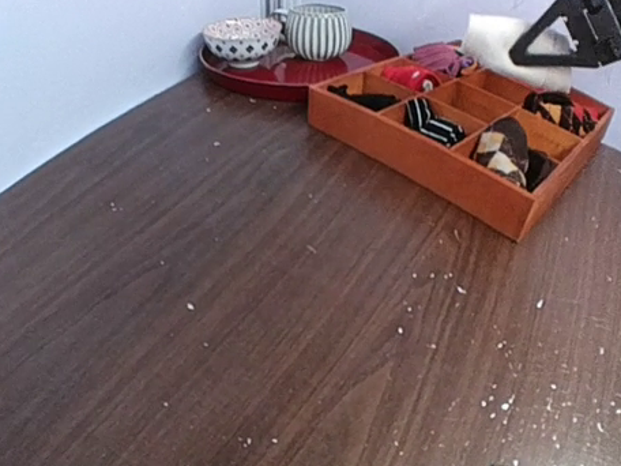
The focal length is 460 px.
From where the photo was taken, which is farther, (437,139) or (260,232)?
(437,139)

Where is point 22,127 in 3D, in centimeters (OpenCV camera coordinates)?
(-32.1, -12.5, 43.7)

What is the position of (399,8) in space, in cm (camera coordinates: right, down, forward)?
(15.1, -37.1, 69.1)

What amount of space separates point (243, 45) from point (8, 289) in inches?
17.28

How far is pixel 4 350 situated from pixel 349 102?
392 millimetres

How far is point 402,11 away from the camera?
69.3cm

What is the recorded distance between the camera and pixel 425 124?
1.525 feet

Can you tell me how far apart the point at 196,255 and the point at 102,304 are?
0.085 m

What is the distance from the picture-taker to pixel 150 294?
12.87 inches

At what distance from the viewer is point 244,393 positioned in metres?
0.271

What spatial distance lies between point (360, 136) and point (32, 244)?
13.41 inches

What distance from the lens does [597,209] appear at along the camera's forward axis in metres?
0.435

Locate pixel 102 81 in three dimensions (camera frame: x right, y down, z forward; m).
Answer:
(-0.259, -0.196, 0.519)

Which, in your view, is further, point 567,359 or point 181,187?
point 181,187

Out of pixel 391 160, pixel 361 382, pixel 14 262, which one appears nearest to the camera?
pixel 361 382

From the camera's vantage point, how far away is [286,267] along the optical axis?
35.3 centimetres

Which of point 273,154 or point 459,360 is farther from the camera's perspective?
point 273,154

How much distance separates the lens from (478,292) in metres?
0.342

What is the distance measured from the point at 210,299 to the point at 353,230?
13.5 cm

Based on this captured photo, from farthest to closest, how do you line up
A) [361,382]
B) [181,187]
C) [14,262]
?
[181,187], [14,262], [361,382]

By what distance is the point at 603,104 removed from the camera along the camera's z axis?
0.545 meters

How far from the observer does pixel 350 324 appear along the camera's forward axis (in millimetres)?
315

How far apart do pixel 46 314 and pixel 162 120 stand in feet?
0.981
